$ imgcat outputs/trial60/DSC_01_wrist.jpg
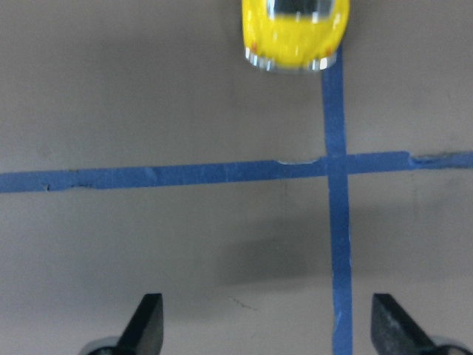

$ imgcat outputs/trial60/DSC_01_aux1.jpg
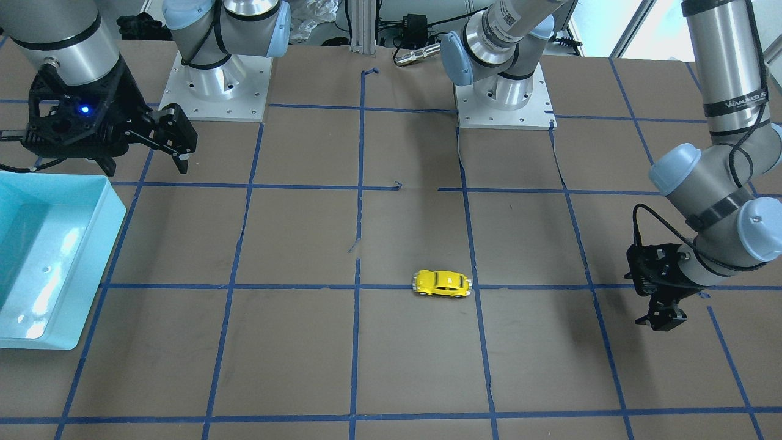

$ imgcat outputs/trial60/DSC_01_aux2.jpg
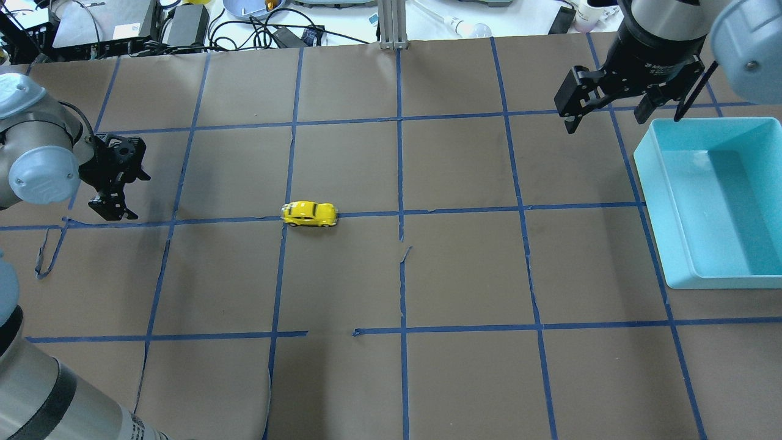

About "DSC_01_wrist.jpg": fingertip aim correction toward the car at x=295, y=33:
1.0 centimeters right and 11.7 centimeters up.
